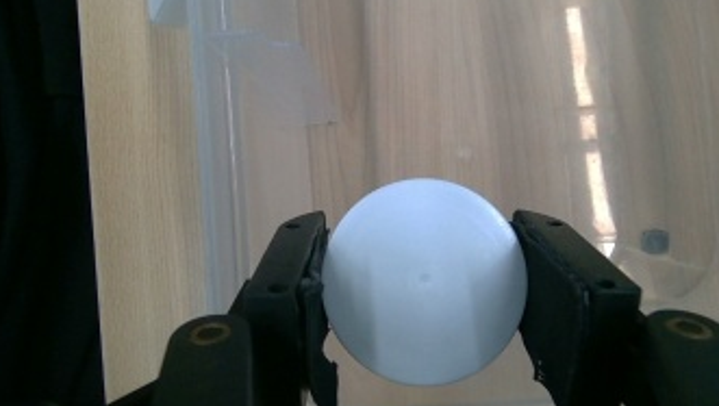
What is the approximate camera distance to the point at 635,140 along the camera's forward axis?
20.0 cm

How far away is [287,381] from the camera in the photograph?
74 mm

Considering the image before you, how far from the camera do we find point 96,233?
0.710 ft

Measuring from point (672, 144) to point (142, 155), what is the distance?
0.234 m

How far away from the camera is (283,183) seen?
211 mm

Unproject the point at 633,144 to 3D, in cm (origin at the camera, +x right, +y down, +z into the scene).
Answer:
(11.9, -2.5, 20.0)

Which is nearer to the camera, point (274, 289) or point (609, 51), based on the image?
point (274, 289)

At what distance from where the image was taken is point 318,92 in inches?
8.30

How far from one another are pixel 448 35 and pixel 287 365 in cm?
17.3

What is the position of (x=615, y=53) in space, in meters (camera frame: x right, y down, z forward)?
(0.112, -0.065, 0.202)

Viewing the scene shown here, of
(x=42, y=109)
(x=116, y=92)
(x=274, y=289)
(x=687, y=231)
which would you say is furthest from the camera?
(x=42, y=109)

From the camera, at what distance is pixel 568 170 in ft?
0.660

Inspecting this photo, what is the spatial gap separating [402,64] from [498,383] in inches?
5.75

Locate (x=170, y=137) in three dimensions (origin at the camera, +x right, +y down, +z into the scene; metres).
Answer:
(-0.085, -0.029, 0.216)

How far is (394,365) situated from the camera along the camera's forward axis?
86 millimetres

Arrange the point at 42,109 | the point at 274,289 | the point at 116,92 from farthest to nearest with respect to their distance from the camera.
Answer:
1. the point at 42,109
2. the point at 116,92
3. the point at 274,289

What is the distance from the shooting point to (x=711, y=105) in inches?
7.82

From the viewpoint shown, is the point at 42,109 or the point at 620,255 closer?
the point at 620,255

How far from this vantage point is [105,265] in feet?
0.707

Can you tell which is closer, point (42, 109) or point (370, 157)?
point (370, 157)

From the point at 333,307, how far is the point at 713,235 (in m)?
0.192

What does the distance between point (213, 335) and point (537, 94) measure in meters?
0.179

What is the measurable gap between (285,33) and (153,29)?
0.199 feet
